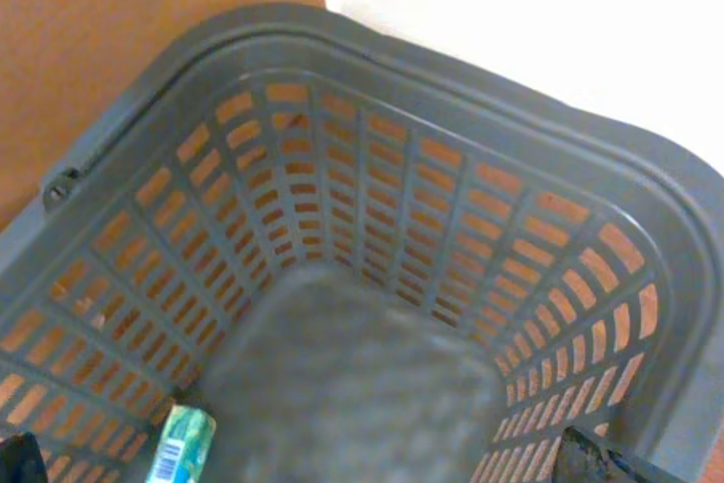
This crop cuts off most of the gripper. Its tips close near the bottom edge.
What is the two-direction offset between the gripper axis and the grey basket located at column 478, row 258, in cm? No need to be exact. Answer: right by 12 centimetres / down by 7 centimetres
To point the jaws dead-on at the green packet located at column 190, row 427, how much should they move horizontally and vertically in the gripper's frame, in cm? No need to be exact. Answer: left by 9 centimetres / down by 21 centimetres
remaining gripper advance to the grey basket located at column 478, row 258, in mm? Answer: approximately 248 millimetres
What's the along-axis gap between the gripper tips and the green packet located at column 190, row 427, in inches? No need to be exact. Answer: approximately 9 inches
